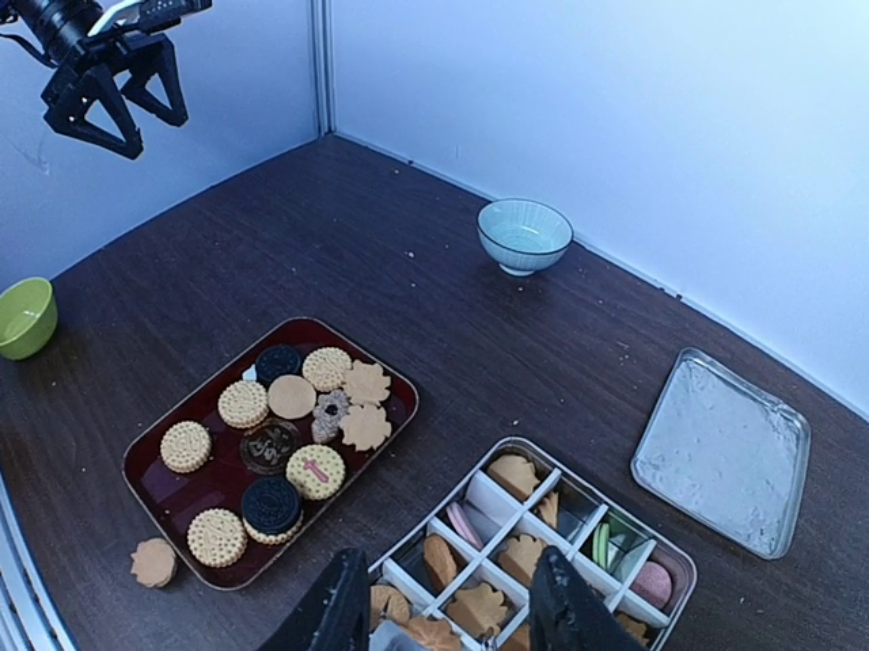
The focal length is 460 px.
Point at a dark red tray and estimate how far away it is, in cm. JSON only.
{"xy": [173, 498], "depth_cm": 31.9}
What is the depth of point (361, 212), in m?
0.615
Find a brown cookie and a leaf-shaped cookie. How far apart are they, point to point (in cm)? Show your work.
Brown cookie: at (441, 568), depth ≈ 27.4 cm
Leaf-shaped cookie: at (367, 385), depth ≈ 39.9 cm
Difference in the image plane ≈ 12.5 cm
Depth difference = 39.9 − 27.4 = 12.5 cm
Total distance = √(difference in the image plane² + depth difference²) = √(12.5² + 12.5²) = 17.7 cm
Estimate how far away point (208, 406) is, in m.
0.382
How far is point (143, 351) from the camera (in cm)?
42.3
